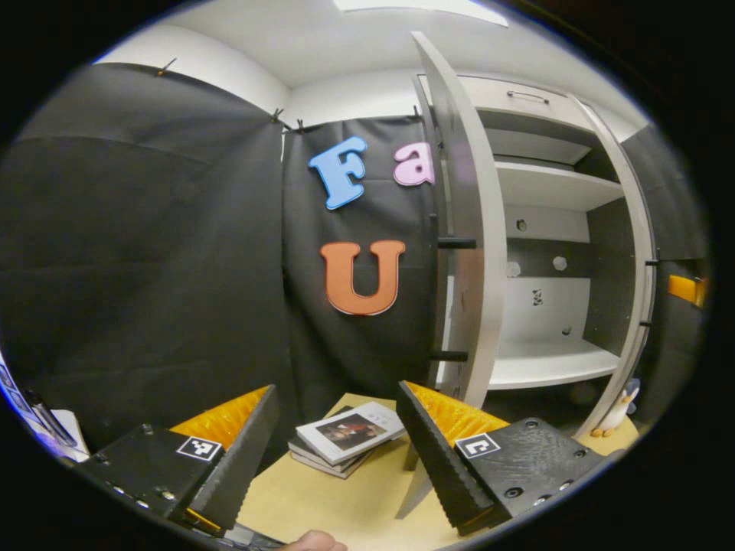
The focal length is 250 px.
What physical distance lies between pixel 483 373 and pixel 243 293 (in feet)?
2.53

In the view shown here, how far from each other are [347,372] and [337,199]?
774mm

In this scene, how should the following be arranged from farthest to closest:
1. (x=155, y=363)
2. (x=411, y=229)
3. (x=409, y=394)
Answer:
(x=411, y=229) → (x=155, y=363) → (x=409, y=394)

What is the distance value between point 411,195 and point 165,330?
0.93 metres

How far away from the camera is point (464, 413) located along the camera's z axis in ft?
0.31

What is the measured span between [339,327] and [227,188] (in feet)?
2.29

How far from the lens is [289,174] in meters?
0.93

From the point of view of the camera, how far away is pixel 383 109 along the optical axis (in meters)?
0.92

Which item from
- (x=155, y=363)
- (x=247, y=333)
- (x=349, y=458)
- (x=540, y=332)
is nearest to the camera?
(x=349, y=458)

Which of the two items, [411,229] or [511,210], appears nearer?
[511,210]

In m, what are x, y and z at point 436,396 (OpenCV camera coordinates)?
(0.041, 0.076, 0.118)

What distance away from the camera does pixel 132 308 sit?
382 millimetres

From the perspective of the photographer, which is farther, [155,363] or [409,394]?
[155,363]

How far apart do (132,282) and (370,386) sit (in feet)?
3.01

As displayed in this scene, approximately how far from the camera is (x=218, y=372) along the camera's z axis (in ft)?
1.97

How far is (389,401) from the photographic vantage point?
2.403 ft

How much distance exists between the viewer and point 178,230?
0.51m

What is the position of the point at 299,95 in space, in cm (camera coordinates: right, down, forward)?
(-44.4, -152.4, 128.3)

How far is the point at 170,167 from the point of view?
44.9 centimetres

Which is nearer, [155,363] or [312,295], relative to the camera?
[155,363]

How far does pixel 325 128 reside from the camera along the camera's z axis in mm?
906

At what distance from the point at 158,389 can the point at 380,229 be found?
3.082 feet

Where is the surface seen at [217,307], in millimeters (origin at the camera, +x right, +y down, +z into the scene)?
(-448, 109, 629)
